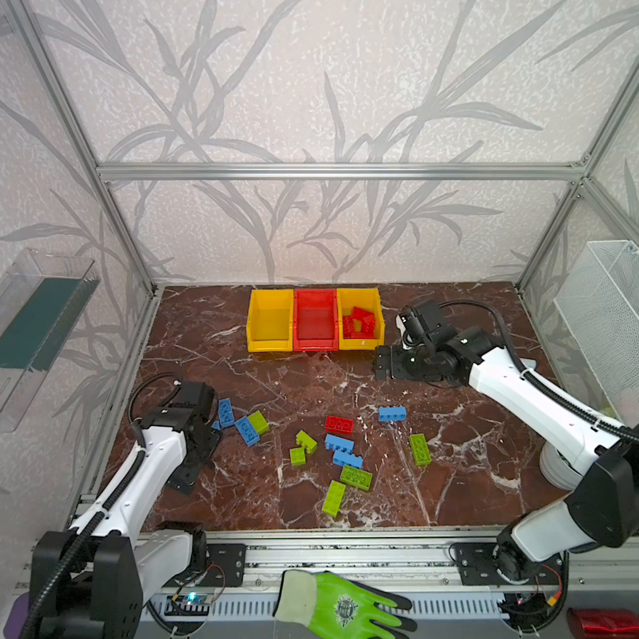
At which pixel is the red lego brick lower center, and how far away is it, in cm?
(344, 426), 92.2 cm
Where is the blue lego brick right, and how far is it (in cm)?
(387, 414), 93.2 cm
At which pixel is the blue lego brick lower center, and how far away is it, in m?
(340, 457), 0.857 m
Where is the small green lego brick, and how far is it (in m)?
(297, 457), 0.874 m
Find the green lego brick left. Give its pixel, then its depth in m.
(256, 420), 0.930 m
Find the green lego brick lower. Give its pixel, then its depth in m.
(354, 477), 0.841 m
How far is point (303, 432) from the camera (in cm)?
89.4
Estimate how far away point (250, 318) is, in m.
1.054
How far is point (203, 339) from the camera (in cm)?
110.6
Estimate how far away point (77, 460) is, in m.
0.914
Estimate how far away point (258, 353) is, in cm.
106.2
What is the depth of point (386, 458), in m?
0.886
